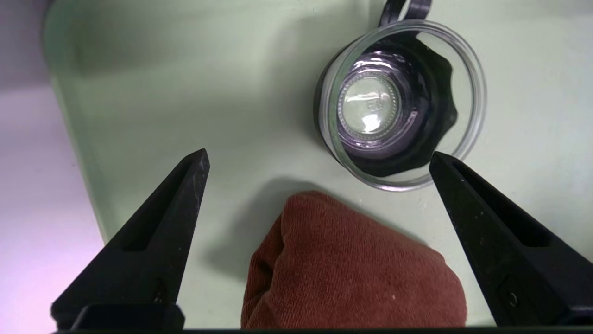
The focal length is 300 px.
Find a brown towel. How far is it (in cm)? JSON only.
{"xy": [343, 274], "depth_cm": 13.8}
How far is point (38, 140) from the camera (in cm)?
15.9
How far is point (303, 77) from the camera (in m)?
0.171
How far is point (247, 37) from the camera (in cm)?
16.2
